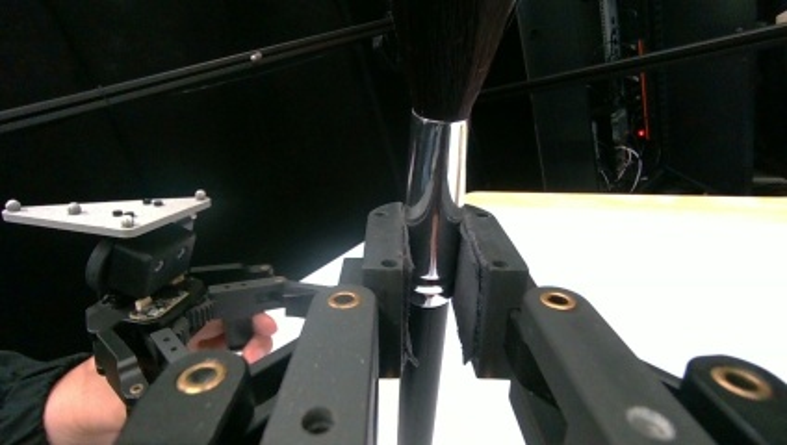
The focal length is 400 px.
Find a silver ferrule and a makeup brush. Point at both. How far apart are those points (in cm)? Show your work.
Silver ferrule: at (438, 138), depth ≈ 8.4 cm
Makeup brush: at (450, 30), depth ≈ 6.8 cm
Difference across the image ≈ 1.5 cm
Depth difference = 8.4 - 6.8 = 1.6 cm
Distance = sqrt(difference across the image^2 + depth difference^2) = sqrt(1.5^2 + 1.6^2) = 2.2 cm
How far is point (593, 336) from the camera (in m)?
0.061
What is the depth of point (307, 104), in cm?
124.4
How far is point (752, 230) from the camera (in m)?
0.334
